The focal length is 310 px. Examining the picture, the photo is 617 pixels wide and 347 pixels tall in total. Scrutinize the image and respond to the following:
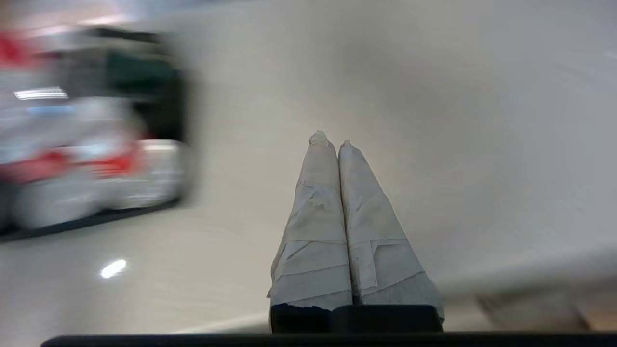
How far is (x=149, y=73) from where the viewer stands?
1.255ft

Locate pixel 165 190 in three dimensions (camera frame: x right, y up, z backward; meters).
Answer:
(-0.159, -0.015, -0.348)

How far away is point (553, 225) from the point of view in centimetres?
29.9

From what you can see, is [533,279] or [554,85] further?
[554,85]

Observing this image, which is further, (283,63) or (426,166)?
(283,63)

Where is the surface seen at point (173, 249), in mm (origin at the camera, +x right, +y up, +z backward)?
(-136, -73, -314)

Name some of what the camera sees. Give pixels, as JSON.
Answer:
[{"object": "blurred bottles", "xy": [73, 159]}]

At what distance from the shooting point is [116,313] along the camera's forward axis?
28.6cm

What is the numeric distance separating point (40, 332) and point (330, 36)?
49.2 cm

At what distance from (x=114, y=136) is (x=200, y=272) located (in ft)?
0.513

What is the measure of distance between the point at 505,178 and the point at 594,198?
0.083 m

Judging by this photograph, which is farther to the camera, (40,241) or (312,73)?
(312,73)

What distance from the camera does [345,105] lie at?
1.311ft

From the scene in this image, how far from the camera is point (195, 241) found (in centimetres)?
31.7

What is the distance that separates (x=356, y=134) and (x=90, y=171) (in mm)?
296

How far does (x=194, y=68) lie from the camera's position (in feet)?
1.518

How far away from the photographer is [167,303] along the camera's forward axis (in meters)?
0.288

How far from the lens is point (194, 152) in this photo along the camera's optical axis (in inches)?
14.85
